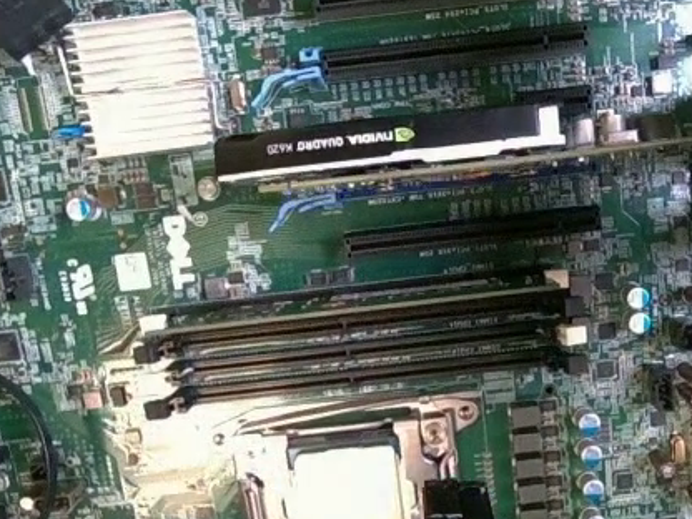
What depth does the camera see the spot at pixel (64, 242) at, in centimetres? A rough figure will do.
Roughly 25 centimetres.

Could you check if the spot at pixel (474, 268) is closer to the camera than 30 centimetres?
Yes.

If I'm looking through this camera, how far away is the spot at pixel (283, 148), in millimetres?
It's about 167 millimetres away.

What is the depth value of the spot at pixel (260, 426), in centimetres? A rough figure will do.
It's 24 centimetres away.

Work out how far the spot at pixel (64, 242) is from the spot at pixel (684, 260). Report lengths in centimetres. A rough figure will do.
Close to 23 centimetres.

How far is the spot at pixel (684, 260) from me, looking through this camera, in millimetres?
It's 230 millimetres away.

